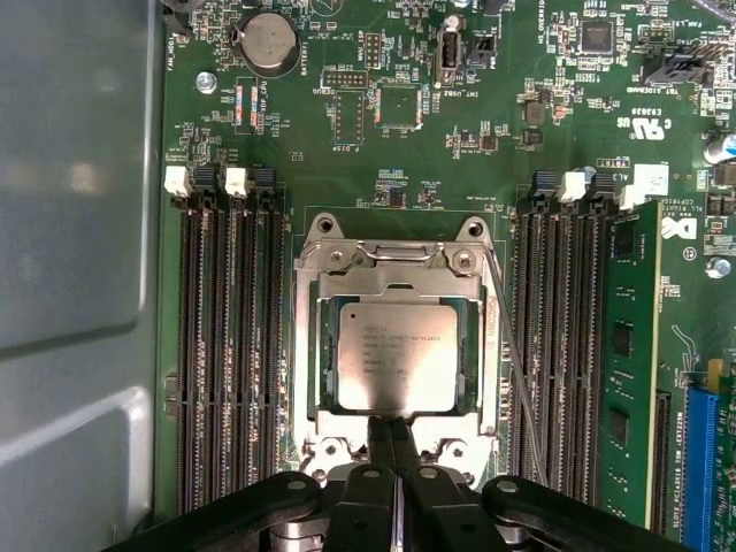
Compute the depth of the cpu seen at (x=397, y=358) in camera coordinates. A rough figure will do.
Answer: Roughly 17 cm.
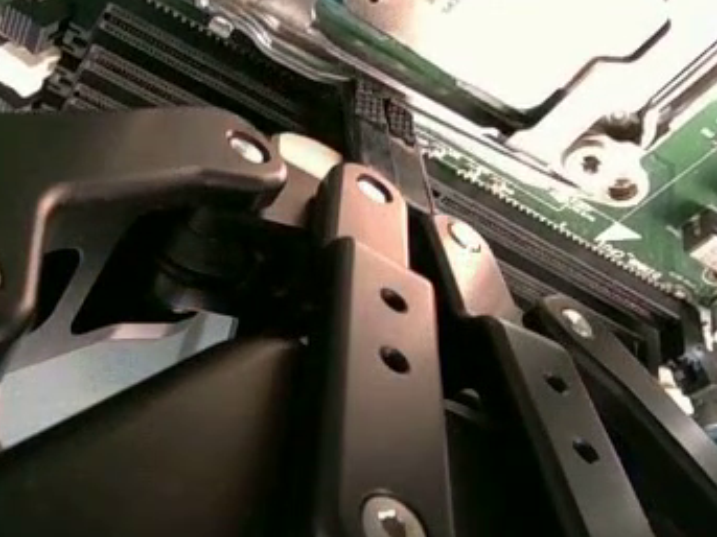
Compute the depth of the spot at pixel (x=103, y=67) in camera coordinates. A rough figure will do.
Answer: Roughly 15 cm.
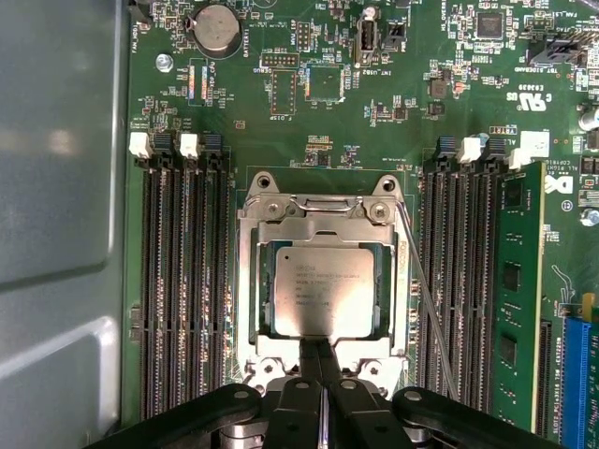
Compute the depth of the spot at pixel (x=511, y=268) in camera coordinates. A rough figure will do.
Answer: Roughly 15 cm.
